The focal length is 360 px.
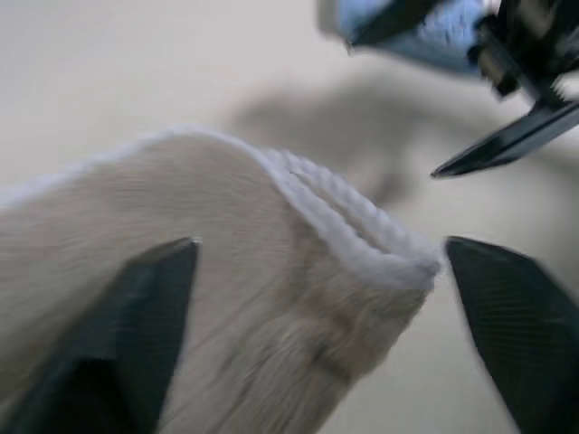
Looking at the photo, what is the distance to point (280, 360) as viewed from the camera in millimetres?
97

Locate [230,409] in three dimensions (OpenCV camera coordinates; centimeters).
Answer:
(-1.5, 4.7, 8.8)

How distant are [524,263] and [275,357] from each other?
65 mm

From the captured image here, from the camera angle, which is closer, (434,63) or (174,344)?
(174,344)

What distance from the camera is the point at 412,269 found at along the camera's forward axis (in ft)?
0.353

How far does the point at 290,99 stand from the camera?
0.240m

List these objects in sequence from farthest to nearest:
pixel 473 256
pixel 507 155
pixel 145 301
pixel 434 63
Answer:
1. pixel 434 63
2. pixel 507 155
3. pixel 473 256
4. pixel 145 301

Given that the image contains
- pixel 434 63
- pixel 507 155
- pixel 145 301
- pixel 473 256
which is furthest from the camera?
pixel 434 63

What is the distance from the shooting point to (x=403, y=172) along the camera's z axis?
0.221 meters

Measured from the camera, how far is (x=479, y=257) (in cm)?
8.7

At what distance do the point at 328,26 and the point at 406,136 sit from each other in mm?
154

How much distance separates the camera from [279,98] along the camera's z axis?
238 mm

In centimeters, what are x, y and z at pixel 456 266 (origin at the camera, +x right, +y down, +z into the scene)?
(4.5, 1.3, 9.7)

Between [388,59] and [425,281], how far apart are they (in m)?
0.266

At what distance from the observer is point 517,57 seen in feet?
0.570

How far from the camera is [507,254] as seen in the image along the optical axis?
0.081 metres

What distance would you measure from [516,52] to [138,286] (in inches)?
7.87

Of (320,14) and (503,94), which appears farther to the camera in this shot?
(320,14)

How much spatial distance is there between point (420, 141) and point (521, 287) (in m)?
0.190

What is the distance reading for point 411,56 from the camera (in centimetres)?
32.5

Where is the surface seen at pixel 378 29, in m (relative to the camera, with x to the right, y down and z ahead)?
(0.043, -0.094, 0.175)

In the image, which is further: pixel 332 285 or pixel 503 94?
pixel 503 94

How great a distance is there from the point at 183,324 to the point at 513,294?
0.073 m
